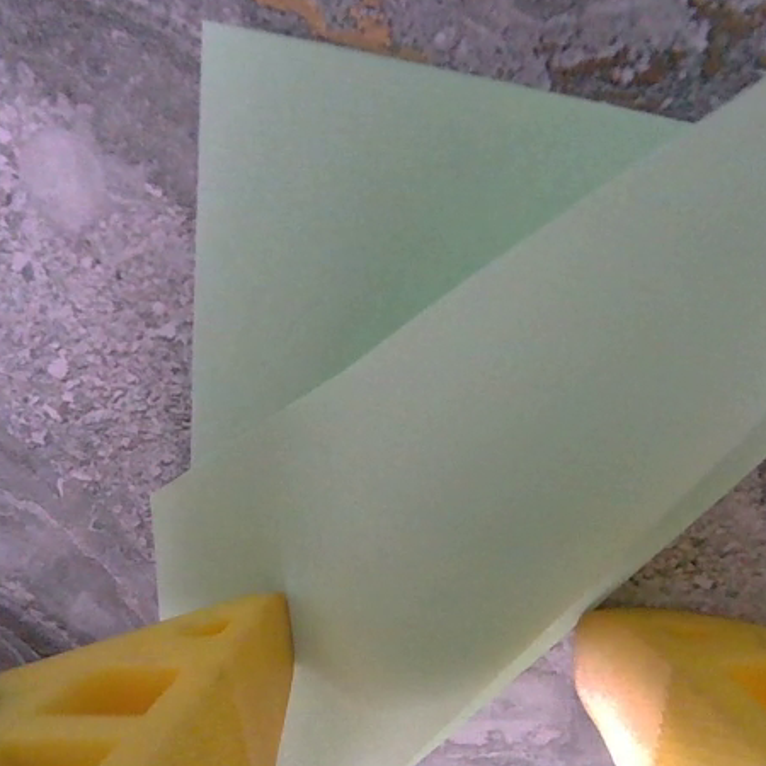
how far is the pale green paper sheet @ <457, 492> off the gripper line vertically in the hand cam Up 2.3 cm
